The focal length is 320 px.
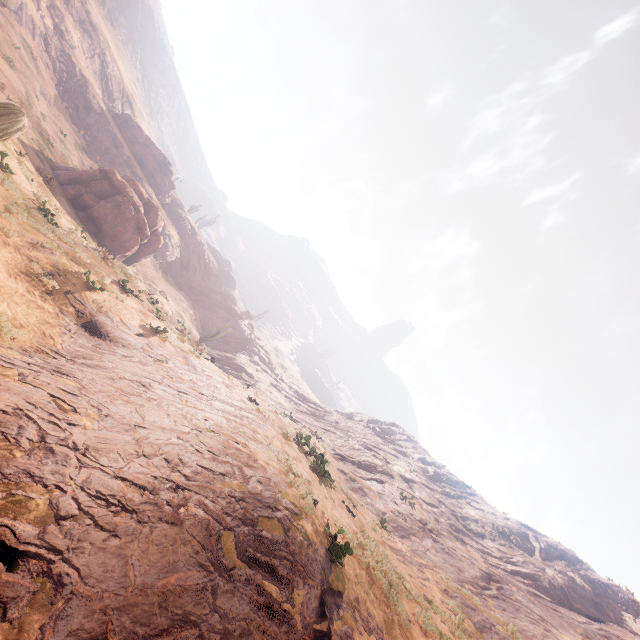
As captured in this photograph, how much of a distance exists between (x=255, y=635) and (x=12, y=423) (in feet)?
14.3

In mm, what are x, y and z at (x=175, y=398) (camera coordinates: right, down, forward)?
(-3704, 2012, 8203)

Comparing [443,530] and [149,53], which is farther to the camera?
[149,53]

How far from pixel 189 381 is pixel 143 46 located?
308 ft

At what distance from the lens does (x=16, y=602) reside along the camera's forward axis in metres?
2.99

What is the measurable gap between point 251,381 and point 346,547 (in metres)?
35.6

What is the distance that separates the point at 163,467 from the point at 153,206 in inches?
1179

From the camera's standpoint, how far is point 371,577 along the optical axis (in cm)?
760

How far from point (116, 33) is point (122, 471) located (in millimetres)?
90387

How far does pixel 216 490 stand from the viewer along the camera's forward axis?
18.5 ft

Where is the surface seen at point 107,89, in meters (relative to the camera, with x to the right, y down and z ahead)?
(-33.54, -36.38, 50.50)

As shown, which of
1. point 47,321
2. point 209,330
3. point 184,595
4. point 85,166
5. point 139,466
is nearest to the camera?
point 184,595

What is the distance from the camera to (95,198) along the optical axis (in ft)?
79.4

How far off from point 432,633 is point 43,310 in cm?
1336

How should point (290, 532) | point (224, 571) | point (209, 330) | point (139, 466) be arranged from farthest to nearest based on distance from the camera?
1. point (209, 330)
2. point (290, 532)
3. point (139, 466)
4. point (224, 571)

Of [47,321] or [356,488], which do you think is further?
[356,488]

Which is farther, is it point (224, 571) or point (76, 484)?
point (224, 571)

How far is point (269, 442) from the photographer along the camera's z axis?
9109 millimetres

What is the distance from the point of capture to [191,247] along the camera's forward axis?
2283 inches

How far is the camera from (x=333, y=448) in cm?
2727

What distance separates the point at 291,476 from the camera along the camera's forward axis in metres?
7.49

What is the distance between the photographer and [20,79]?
26.5 meters

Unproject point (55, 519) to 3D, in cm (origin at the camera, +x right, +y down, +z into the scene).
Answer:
(-307, 232, 372)
